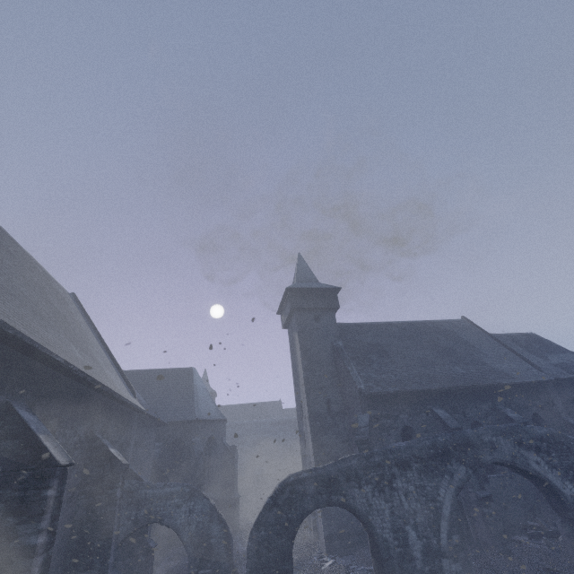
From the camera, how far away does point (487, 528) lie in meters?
12.9

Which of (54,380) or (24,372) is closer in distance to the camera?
(24,372)

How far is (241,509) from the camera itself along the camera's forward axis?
90.7 feet

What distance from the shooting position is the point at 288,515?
393 inches

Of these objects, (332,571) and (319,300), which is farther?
(319,300)

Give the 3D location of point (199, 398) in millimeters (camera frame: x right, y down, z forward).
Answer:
(-7165, 9149, 23516)

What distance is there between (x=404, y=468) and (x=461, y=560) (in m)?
3.03

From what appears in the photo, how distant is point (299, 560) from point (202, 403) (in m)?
12.7

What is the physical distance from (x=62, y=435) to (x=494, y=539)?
17.3 metres

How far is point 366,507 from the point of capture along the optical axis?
33.8 ft

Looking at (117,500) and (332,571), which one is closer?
(117,500)

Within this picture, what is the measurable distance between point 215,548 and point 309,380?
32.3ft

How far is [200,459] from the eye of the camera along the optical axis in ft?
63.6

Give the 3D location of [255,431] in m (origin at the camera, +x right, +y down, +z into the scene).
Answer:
(-4.32, 19.64, 38.91)

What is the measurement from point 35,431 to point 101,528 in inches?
189

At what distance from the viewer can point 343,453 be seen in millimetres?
16688

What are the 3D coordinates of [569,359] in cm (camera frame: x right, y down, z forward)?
(2115, 541, 2152)

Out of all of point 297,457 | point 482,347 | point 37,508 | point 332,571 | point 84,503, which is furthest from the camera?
point 297,457

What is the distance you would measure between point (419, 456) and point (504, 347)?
15368 mm

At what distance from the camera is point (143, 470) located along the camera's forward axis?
15.9 m

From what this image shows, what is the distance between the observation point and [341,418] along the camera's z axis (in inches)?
697

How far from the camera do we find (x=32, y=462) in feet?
17.3

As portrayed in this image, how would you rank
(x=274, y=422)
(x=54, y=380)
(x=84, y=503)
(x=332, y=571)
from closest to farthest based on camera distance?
(x=54, y=380) < (x=84, y=503) < (x=332, y=571) < (x=274, y=422)
